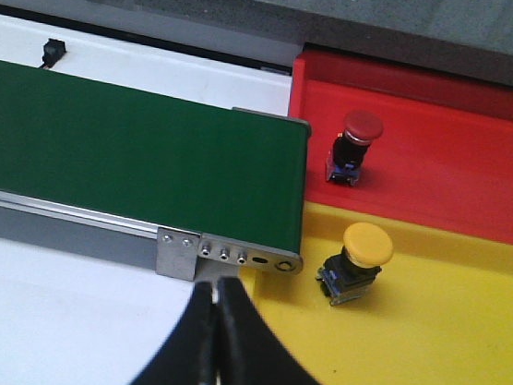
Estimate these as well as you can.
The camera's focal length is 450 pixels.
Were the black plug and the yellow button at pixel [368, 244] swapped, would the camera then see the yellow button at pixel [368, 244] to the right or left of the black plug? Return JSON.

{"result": "left"}

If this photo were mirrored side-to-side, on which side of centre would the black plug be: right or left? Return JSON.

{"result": "right"}

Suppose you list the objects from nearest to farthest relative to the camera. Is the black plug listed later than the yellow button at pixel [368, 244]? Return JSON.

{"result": "yes"}

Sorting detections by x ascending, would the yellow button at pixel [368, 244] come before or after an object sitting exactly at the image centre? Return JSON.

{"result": "after"}

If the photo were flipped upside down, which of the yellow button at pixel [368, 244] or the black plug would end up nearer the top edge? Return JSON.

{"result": "the yellow button"}

